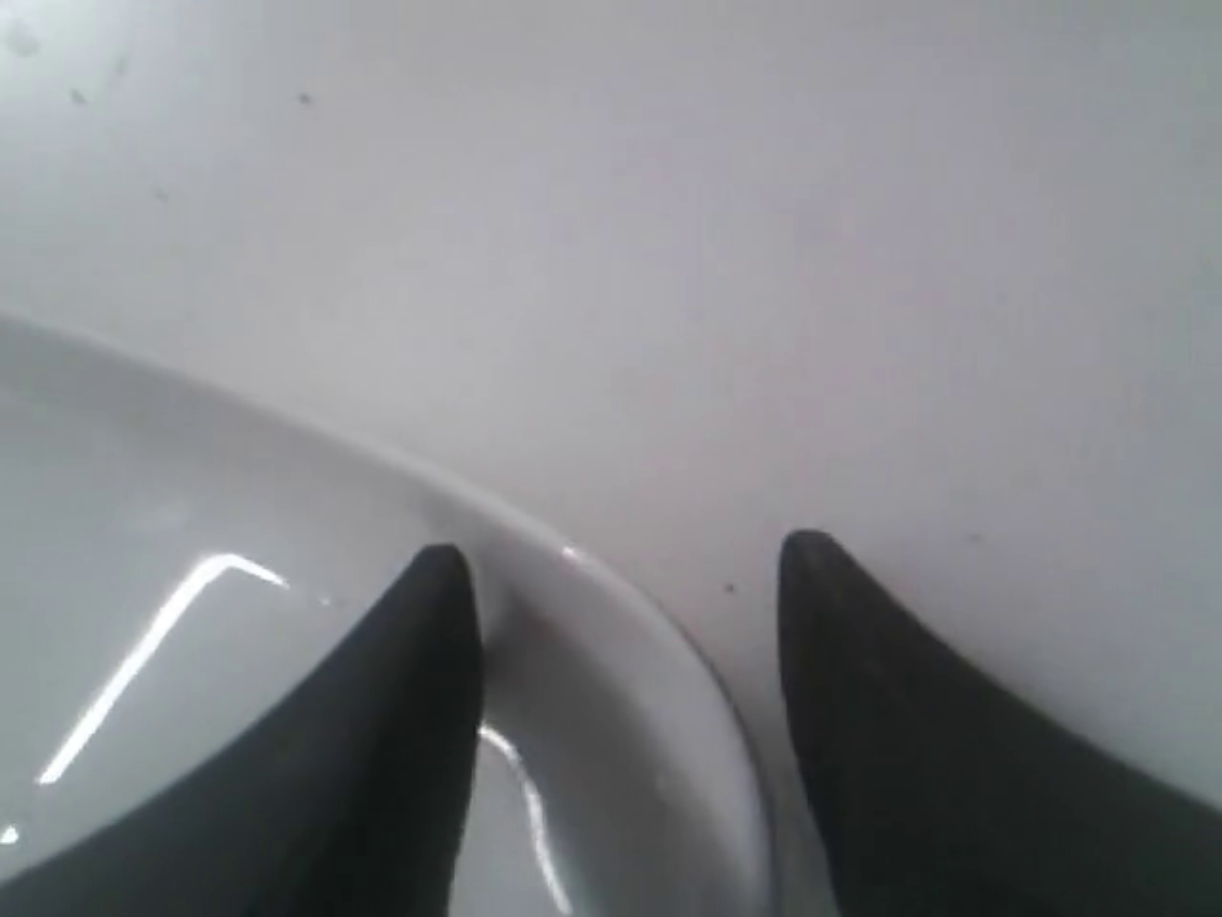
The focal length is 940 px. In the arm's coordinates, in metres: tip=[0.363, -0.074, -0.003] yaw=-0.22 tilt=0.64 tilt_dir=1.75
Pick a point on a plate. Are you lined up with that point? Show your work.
Plate: at (174, 554)
Where the gripper would land if it went straight down: (610, 670)
Offset right in the image ≈ -0.067 m
Offset up in the image ≈ 0.016 m
Image right, in the arm's axes = (cos(yaw), sin(yaw)) = (cos(-0.22), sin(-0.22)) = (0.976, -0.218)
Image up, in the arm's axes = (-sin(yaw), cos(yaw)) = (0.218, 0.976)
Move = offset right * image right + offset up * image up = -0.067 * (0.976, -0.218) + 0.016 * (0.218, 0.976) = (-0.062, 0.030) m
New position = tip + move = (0.363, -0.074) + (-0.062, 0.030) = (0.301, -0.044) m
Distance to move = sqrt((-0.062)^2 + 0.030^2) = 0.069 m
Lined up (within 0.02 m)? 0.069 >= 0.02, so no
